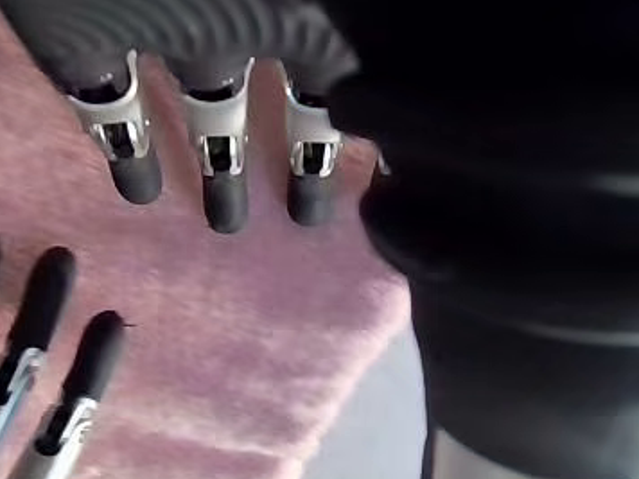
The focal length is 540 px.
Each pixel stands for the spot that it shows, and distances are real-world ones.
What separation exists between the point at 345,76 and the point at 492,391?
0.143 feet

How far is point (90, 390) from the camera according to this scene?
0.173 metres

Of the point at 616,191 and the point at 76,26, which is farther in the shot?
the point at 76,26

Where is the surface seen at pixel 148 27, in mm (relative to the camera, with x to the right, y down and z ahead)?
(-25, -30, 80)

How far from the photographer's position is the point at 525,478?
0.224 feet

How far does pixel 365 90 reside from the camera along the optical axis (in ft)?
0.211

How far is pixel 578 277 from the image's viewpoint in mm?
52

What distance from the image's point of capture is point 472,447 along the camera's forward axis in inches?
2.86

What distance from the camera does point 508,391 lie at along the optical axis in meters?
0.063

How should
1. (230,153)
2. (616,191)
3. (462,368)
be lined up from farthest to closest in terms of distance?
(230,153) > (462,368) > (616,191)

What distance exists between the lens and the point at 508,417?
0.065 m

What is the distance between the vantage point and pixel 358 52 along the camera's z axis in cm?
6.6

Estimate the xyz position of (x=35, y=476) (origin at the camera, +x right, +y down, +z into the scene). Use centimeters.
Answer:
(-9.5, 7.9, 17.0)

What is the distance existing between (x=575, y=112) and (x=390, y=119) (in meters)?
0.020

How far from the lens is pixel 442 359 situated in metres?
0.070

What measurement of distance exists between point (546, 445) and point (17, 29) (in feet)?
0.328

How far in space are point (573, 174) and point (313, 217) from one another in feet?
0.425

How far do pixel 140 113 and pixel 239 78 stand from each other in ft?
0.094

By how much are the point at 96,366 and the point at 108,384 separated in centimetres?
1.4

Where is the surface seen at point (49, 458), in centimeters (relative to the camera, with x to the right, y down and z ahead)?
(-9.0, 7.3, 17.0)

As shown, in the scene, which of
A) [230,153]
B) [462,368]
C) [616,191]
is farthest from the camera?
[230,153]

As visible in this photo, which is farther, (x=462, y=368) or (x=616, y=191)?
(x=462, y=368)
